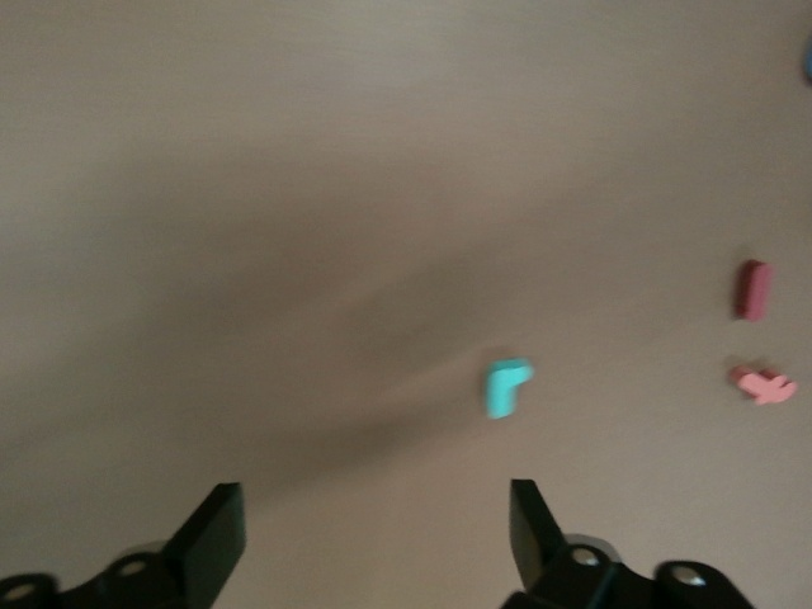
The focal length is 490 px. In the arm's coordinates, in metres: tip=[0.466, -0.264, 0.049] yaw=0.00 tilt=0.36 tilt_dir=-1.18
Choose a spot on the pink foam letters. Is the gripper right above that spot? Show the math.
Pink foam letters: pixel (764, 385)
Going straight down, the gripper lands at: (367, 400)
Error right in the picture ≈ 0.195 m
Error up in the picture ≈ -0.011 m, ignoring height (the point only appears above the landing spot because of the viewpoint)
Picture right, in the arm's axes = (cos(yaw), sin(yaw)) = (cos(0.00), sin(0.00)) = (1.000, 0.000)
Picture up, in the arm's axes = (-sin(yaw), cos(yaw)) = (0.000, 1.000)
Move = error right * picture right + error up * picture up = 0.195 * (1.000, 0.000) + (-0.011) * (0.000, 1.000) = (0.195, -0.011) m
Goal = tip + move = (0.466, -0.264) + (0.195, -0.011) = (0.661, -0.275) m
Distance to move = sqrt(0.195^2 + (-0.011)^2) = 0.195 m
Lined up (within 0.02 m)? 0.195 >= 0.02, so no
